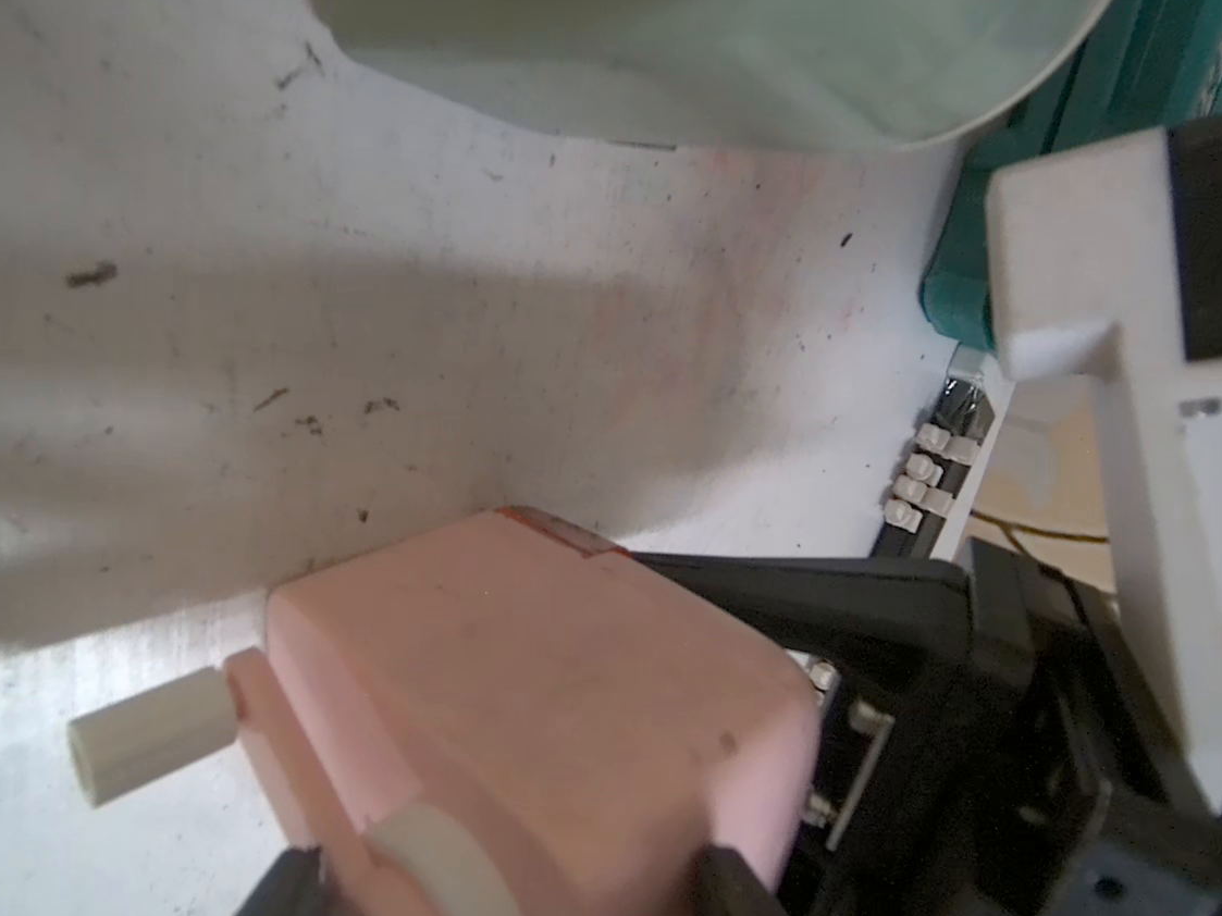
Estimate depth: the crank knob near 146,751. 10.9 cm
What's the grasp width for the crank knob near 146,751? 1.2 cm
